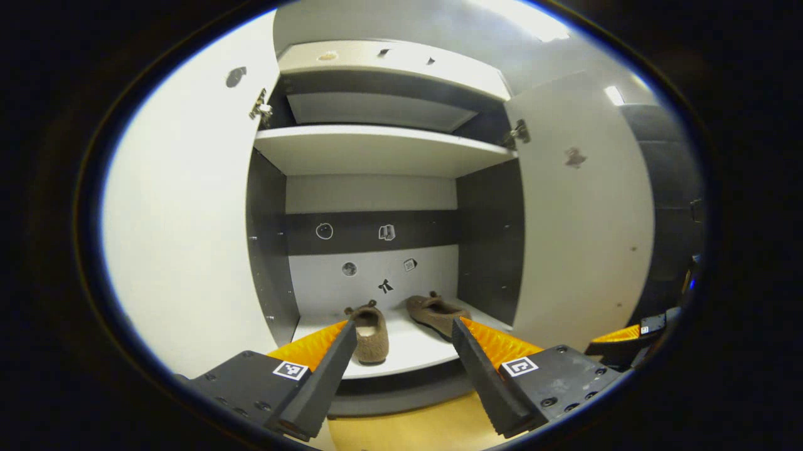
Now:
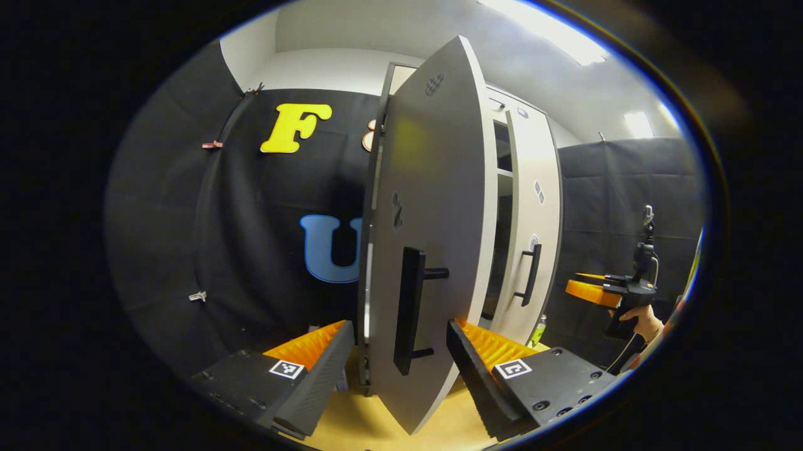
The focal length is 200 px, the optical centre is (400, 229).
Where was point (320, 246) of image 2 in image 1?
hidden
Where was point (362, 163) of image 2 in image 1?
hidden
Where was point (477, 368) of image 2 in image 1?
on the gripper
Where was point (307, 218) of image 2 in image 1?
hidden
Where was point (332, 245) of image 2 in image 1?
hidden
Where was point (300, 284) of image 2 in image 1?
hidden
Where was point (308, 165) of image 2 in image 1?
hidden
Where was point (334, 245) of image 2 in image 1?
hidden
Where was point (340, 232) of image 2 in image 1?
hidden
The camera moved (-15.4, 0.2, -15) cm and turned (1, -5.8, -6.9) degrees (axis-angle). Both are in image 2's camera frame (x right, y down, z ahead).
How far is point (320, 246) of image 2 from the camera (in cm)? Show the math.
Match in image 1: hidden, so can't triangulate
Estimated depth ≈ 83.0 cm
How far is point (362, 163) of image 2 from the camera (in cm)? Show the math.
Match in image 1: hidden, so can't triangulate
Estimated depth ≈ 87.2 cm
